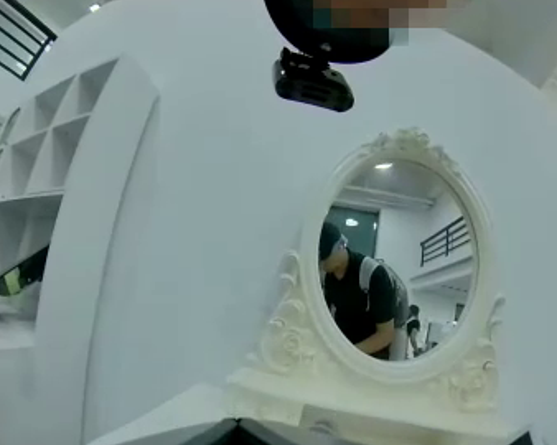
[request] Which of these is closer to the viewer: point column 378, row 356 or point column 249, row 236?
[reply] I'd say point column 378, row 356.
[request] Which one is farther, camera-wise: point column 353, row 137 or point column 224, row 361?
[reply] The more distant is point column 353, row 137.
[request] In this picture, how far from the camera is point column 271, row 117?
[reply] It's roughly 895 mm from the lens.
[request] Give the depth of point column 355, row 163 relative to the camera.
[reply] Estimated at 728 mm.
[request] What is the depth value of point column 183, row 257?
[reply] About 754 mm from the camera.
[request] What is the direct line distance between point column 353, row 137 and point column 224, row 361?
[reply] Roughly 792 mm.
